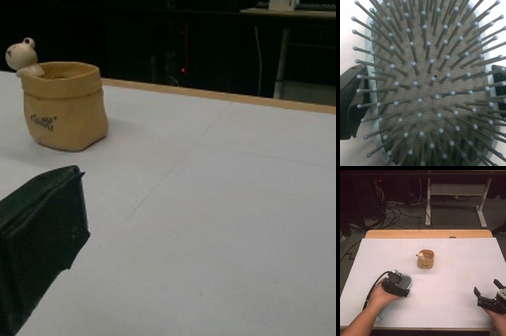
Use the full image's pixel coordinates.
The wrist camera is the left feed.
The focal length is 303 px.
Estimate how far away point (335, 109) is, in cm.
48.4
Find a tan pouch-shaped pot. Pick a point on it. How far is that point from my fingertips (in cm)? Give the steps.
Where the fingertips would meet: pixel (228, 178), depth ≈ 11.0 cm
Tan pouch-shaped pot: pixel (63, 105), depth ≈ 28.9 cm
Forward = object depth - fingertip depth = 28.9 - 11.0 = 17.9 cm
Right of the fingertips ≈ -14.3 cm
Down from the fingertips ≈ -6.4 cm
Straight-line distance = sqrt(forward^2 + right^2 + down^2) = sqrt(17.9^2 + (-14.3)^2 + (-6.4)^2) = 23.8 cm
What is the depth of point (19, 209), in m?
0.06
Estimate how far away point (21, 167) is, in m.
0.29
